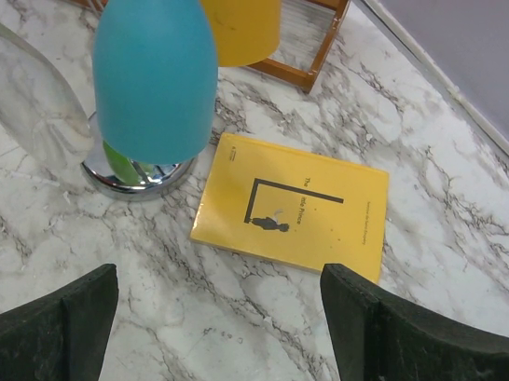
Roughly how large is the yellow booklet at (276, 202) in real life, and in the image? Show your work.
Real span ~ 21.3 cm
Edge pixels: (206, 186), (383, 228)
Span in pixels = sqrt((383 - 206)**2 + (228 - 186)**2) = 182 px
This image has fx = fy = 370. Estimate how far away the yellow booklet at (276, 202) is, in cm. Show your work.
Depth = focal length * real span / span in pixels = 370 * 21.3 / 182 = 43.3 cm
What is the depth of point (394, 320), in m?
0.087
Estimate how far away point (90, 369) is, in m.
0.120
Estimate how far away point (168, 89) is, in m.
0.208
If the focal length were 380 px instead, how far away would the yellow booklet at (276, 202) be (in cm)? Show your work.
Depth = focal length * real span / span in pixels = 380 * 21.3 / 182 = 44.5 cm
